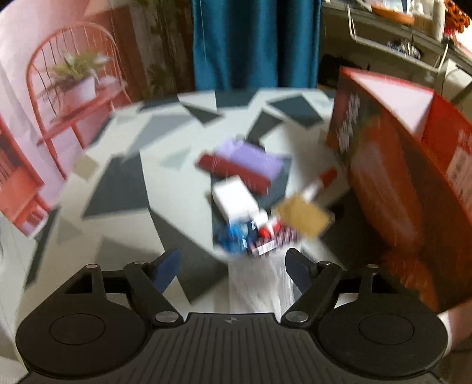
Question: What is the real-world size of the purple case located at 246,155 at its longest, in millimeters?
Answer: 90 mm.

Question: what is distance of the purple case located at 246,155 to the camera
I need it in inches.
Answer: 11.4 in.

